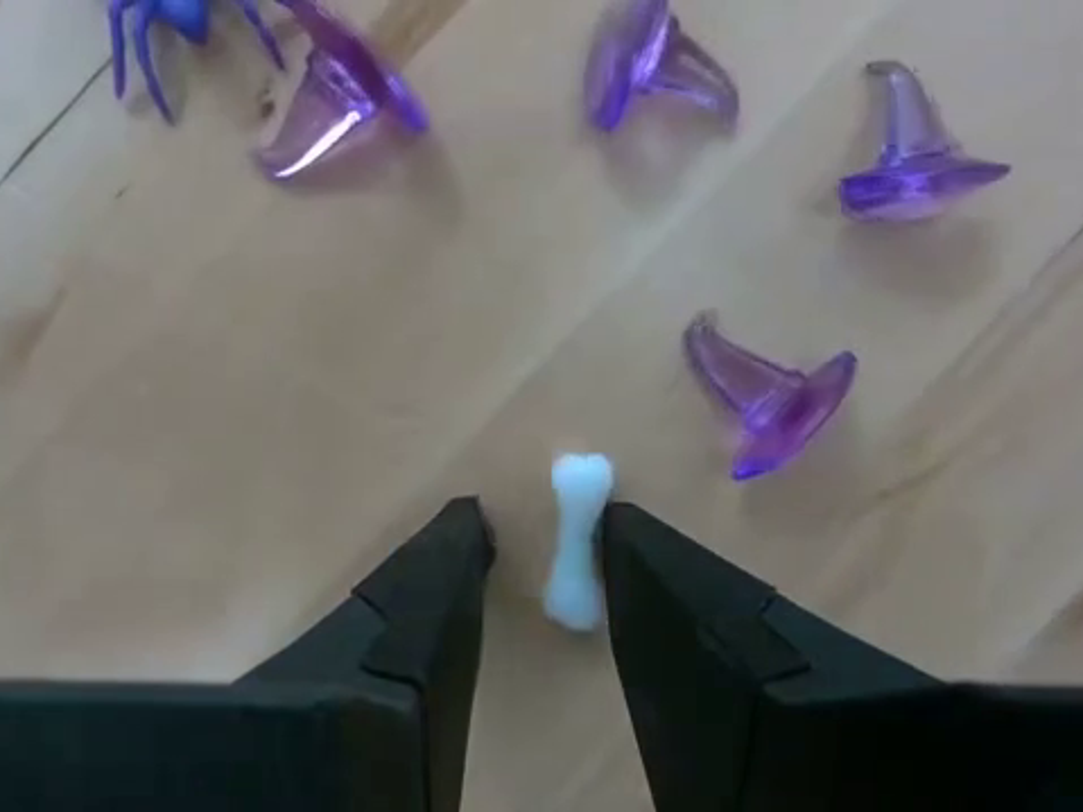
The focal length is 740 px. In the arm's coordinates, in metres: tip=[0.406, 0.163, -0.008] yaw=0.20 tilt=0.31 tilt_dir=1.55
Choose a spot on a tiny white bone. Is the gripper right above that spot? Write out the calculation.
Tiny white bone: pixel (575, 543)
Spot straight below the gripper: (551, 540)
Offset right in the image ≈ 0.004 m
Offset up in the image ≈ 0.000 m
Image right, in the arm's axes = (cos(yaw), sin(yaw)) = (cos(0.20), sin(0.20)) = (0.980, 0.199)
Image up, in the arm's axes = (-sin(yaw), cos(yaw)) = (-0.199, 0.980)
Move = offset right * image right + offset up * image up = 0.004 * (0.980, 0.199) + 0.000 * (-0.199, 0.980) = (0.004, 0.001) m
New position = tip + move = (0.406, 0.163) + (0.004, 0.001) = (0.410, 0.164) m
Length of the move = sqrt(0.004^2 + 0.001^2) = 0.004 m
Lined up (within 0.02 m)? 0.004 < 0.02, so yes
